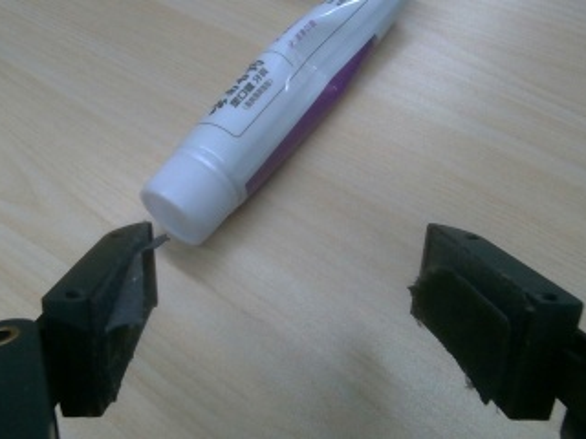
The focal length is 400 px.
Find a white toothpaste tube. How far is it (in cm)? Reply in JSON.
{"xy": [268, 112], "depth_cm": 14.0}
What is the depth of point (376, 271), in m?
0.139
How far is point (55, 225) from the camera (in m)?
0.149
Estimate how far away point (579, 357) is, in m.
0.062
